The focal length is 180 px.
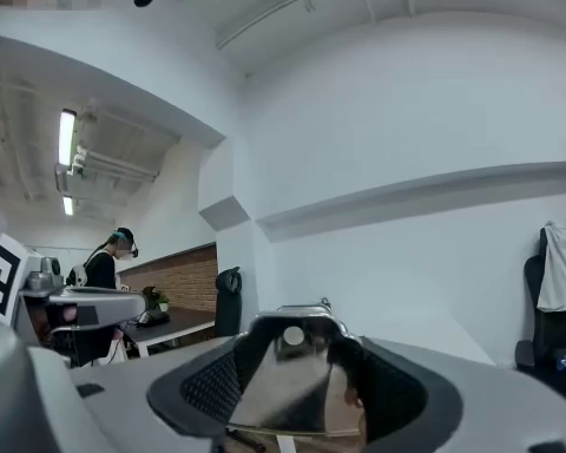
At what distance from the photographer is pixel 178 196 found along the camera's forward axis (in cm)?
203.3

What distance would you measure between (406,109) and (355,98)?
1.070 feet

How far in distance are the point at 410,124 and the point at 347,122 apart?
36.7 cm

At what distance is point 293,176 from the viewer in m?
1.121

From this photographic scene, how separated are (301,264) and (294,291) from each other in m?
0.195

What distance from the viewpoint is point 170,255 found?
1981mm

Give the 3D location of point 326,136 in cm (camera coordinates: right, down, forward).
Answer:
(25.6, -56.5, 104.5)

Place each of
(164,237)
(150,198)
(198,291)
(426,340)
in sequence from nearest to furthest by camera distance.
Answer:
1. (426,340)
2. (198,291)
3. (164,237)
4. (150,198)

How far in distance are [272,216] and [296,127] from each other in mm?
638

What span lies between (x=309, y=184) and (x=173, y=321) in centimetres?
161.4

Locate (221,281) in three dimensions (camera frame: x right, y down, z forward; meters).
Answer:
(-0.420, 0.358, 1.128)

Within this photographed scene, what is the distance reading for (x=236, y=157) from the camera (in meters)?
1.224

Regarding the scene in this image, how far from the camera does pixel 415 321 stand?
716 millimetres

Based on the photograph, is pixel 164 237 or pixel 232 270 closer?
pixel 232 270

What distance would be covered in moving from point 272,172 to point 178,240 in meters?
1.376

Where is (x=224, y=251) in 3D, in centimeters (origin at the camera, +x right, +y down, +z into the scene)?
(-44.2, 18.4, 130.9)

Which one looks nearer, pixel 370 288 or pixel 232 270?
pixel 370 288

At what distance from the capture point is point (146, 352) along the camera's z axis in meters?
0.876

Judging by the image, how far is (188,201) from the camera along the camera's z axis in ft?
6.141

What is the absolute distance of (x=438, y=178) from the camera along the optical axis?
2.353ft

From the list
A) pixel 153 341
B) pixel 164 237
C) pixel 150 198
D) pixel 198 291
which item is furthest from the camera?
pixel 150 198

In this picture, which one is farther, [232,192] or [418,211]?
[232,192]

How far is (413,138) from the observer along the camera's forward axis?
762 mm
